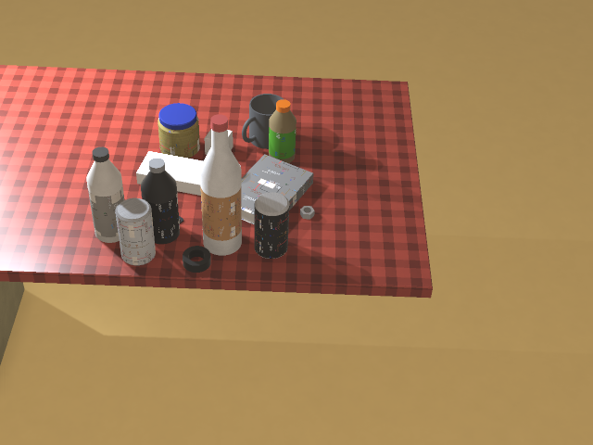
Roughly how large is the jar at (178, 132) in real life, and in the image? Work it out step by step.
Actual size ~ 11.4 cm
Edge pixels: (177, 103), (179, 156)
Apparent size = sqrt((179 - 177)**2 + (156 - 103)**2) = 53 px
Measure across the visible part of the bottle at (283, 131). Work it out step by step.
Actual size ~ 5.5 cm
Edge pixels: (269, 131), (295, 131)
Apparent size = 295 - 269 = 26 px
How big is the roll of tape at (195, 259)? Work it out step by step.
Actual size ~ 5.3 cm
Edge pixels: (182, 259), (210, 259)
Apparent size = 210 - 182 = 28 px
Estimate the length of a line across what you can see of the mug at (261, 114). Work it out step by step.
Actual size ~ 11.5 cm
Edge pixels: (253, 144), (268, 94)
Apparent size = sqrt((268 - 253)**2 + (144 - 94)**2) = 52 px
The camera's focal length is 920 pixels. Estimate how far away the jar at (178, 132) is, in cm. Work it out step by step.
Distance from the camera = focal length * actual size / apparent size = 920 * 11.4 / 53 = 197.9 cm
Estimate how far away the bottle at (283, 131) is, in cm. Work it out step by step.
Distance from the camera = focal length * actual size / apparent size = 920 * 5.5 / 26 = 194.6 cm
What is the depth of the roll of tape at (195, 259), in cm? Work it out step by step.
Distance from the camera = focal length * actual size / apparent size = 920 * 5.3 / 28 = 174.1 cm
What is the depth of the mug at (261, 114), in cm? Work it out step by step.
Distance from the camera = focal length * actual size / apparent size = 920 * 11.5 / 52 = 203.5 cm
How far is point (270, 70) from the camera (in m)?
3.73
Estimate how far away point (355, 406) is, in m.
2.54
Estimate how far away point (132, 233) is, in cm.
170.1
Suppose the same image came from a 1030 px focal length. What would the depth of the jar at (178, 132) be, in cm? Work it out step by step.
Distance from the camera = focal length * actual size / apparent size = 1030 * 11.4 / 53 = 221.5 cm
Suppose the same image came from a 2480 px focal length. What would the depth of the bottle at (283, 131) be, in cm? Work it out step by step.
Distance from the camera = focal length * actual size / apparent size = 2480 * 5.5 / 26 = 524.6 cm
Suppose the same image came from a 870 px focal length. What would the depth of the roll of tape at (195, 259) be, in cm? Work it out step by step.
Distance from the camera = focal length * actual size / apparent size = 870 * 5.3 / 28 = 164.7 cm
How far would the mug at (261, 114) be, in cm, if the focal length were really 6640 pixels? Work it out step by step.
Distance from the camera = focal length * actual size / apparent size = 6640 * 11.5 / 52 = 1468.5 cm
